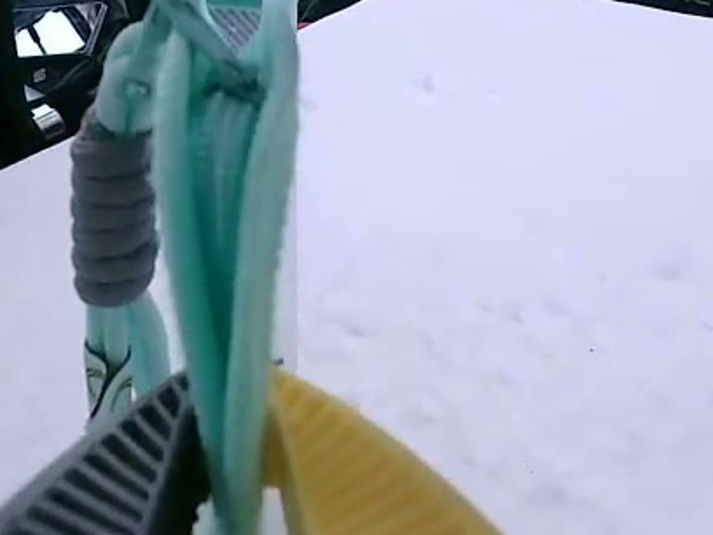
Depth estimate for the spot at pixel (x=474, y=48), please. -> 668mm
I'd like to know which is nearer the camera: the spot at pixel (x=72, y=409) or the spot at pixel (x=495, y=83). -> the spot at pixel (x=72, y=409)
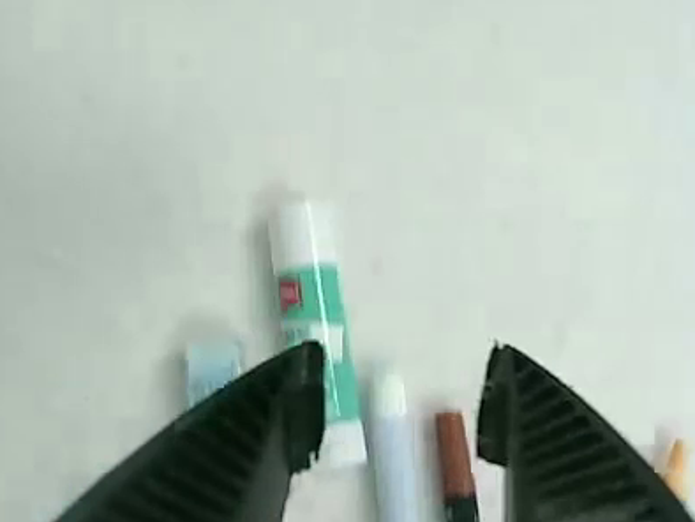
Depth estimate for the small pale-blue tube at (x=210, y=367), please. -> 276mm
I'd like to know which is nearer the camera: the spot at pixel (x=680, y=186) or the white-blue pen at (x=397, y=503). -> the white-blue pen at (x=397, y=503)
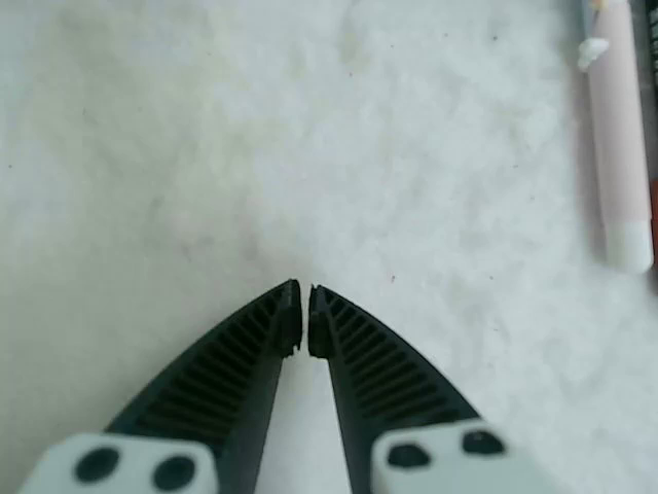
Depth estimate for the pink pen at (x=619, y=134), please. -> 182mm
